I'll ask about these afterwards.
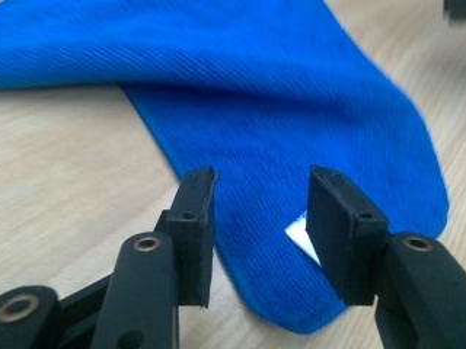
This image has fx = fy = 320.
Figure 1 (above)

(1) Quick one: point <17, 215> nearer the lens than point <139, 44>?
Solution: yes
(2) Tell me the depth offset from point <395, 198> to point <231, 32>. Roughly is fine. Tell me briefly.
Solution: The gap is 4 centimetres.
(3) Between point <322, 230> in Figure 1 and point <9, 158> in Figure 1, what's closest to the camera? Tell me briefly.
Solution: Should be point <322, 230> in Figure 1.
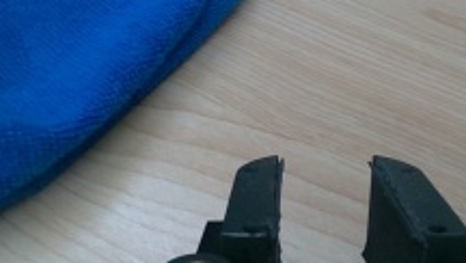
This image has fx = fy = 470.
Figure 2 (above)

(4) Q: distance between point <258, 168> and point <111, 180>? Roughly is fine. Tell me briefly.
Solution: Approximately 8 centimetres.
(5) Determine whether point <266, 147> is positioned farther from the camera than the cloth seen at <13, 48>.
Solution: no
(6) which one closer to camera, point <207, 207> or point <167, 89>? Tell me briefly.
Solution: Point <207, 207>, it seems.
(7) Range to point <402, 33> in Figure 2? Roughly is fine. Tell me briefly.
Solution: About 19 centimetres.
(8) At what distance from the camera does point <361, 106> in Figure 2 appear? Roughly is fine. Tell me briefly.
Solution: I'd estimate 17 centimetres.
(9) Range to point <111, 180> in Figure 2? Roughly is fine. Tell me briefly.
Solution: About 16 centimetres from the camera.
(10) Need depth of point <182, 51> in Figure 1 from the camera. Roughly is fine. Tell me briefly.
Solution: Point <182, 51> in Figure 1 sits about 16 centimetres away.
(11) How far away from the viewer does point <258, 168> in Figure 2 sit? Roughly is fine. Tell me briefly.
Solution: The camera is 10 centimetres from point <258, 168> in Figure 2.
